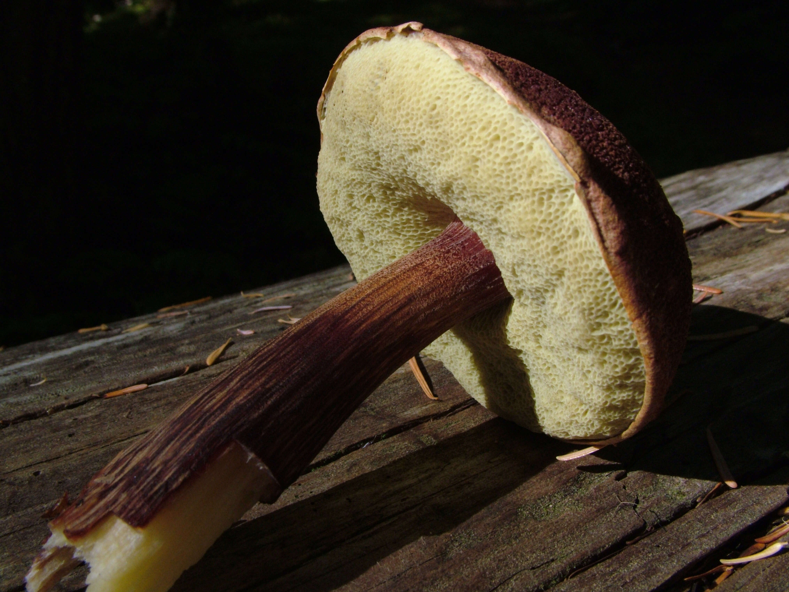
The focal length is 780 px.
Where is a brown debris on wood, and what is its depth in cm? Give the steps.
Pixel: (720, 461)
Edges: (707, 425), (733, 489)
Apparent size = √((733 - 707)² + (489 - 425)²) = 69 px
True size ≈ 1.5 cm
Distance from the camera = focal length × true size / apparent size = 780 × 1.5 / 69 = 17.0 cm
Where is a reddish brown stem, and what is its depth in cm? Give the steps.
Pixel: (302, 379)
Edges: (65, 534), (491, 256)
Apparent size = √((491 - 65)² + (534 - 256)²) = 509 px
True size ≈ 9.9 cm
Distance from the camera = focal length × true size / apparent size = 780 × 9.9 / 509 = 15.2 cm
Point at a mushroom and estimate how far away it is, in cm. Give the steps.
Pixel: (523, 211)
Edges: (356, 41), (659, 407)
Apparent size = √((659 - 356)² + (407 - 41)²) = 475 px
True size ≈ 8.8 cm
Distance from the camera = focal length × true size / apparent size = 780 × 8.8 / 475 = 14.5 cm
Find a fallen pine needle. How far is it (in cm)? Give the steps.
Pixel: (724, 334)
Edges: (688, 340), (758, 328)
Apparent size = √((758 - 688)² + (340 - 328)²) = 71 px
True size ≈ 2.0 cm
Distance from the camera = focal length × true size / apparent size = 780 × 2.0 / 71 = 22.0 cm
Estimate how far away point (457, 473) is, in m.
0.177
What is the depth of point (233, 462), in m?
0.142
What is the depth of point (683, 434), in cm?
18.6
